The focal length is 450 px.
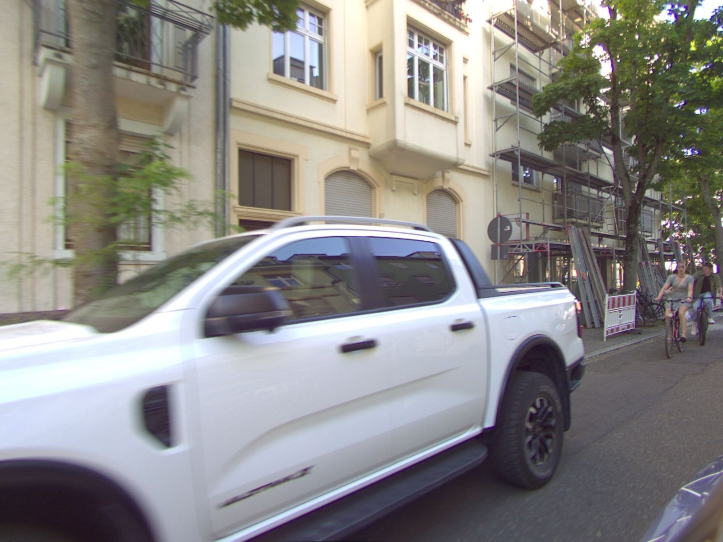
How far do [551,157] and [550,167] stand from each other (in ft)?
4.78

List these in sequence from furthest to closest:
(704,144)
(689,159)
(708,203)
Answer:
(708,203) → (689,159) → (704,144)

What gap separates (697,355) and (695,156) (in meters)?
12.1

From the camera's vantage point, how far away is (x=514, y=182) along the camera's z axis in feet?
49.8

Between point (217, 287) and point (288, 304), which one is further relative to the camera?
point (288, 304)

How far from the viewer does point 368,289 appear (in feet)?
7.88

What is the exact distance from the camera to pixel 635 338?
36.6 ft

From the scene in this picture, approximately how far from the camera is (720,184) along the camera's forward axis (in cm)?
2676

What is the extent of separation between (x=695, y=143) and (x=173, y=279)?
18.3m

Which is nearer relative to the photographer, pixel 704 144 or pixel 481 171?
pixel 481 171

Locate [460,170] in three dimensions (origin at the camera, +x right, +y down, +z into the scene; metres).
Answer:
(2.80, -2.77, 13.06)

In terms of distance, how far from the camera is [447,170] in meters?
12.5

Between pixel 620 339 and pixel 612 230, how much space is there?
8.60 meters

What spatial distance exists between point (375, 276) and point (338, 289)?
0.30 m

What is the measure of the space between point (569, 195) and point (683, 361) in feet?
32.6

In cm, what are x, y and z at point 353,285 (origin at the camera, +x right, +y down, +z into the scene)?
(-5, 8, 253)

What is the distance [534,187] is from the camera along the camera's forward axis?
1614 centimetres

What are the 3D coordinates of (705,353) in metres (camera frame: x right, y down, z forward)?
(6.53, 1.51, 8.99)

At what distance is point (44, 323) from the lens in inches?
87.3

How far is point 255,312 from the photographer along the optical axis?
3.40 metres

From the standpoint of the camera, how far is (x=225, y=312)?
3.34 meters

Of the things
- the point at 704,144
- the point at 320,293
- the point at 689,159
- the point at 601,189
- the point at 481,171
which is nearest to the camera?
the point at 320,293

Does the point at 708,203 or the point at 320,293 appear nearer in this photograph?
the point at 320,293
